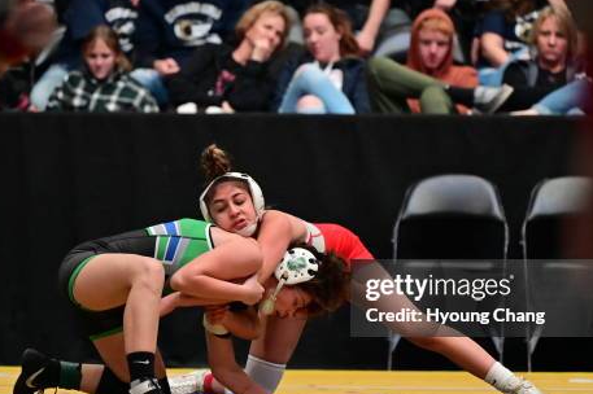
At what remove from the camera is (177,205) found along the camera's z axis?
53.8 ft

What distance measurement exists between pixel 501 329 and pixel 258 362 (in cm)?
313

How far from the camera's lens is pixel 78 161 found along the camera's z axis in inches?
650

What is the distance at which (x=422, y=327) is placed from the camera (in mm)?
12657

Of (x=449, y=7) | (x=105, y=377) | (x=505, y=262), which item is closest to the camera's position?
(x=105, y=377)

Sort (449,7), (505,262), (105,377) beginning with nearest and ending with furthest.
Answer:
(105,377) < (505,262) < (449,7)

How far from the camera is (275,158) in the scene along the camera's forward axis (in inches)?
640

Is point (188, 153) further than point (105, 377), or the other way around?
point (188, 153)

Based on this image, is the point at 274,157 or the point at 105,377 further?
the point at 274,157

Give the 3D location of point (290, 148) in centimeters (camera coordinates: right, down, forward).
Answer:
(-3, -26, 1627)

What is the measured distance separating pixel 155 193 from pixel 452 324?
1.79m

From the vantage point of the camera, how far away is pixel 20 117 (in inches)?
644

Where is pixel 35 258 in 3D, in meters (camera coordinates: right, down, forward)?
(-1.40, 0.33, 16.48)

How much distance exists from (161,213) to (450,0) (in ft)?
11.0

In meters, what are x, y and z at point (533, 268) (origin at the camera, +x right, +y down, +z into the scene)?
(1.23, 0.37, 15.94)

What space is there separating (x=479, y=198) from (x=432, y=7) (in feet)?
11.5

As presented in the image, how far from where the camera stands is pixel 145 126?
16419 millimetres

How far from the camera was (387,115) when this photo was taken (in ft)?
52.8

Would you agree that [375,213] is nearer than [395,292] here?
No

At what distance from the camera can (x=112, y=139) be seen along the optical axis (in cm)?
1643

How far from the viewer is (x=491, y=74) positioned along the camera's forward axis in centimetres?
1817

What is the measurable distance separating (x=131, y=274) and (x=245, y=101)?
5471 millimetres

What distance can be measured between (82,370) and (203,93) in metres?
5.17
